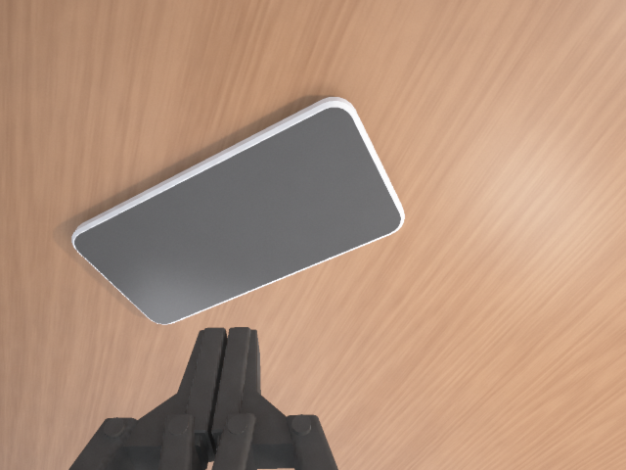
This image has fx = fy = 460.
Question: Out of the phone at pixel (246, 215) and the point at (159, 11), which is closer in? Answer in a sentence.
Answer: The point at (159, 11) is in front.

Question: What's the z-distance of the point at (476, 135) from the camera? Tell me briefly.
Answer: Close to 8.0 in.

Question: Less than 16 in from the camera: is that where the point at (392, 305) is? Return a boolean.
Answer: True

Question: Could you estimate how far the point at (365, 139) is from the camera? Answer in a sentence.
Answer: Its depth is about 7.7 in.

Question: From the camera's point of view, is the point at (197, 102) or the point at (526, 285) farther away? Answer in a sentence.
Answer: My answer is the point at (526, 285).

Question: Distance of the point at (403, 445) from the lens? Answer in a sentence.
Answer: I'd estimate 14.0 in.

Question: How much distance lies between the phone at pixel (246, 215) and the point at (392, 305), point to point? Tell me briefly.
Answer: 4.1 in

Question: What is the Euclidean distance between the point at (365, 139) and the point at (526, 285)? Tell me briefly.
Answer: 5.3 in or so.

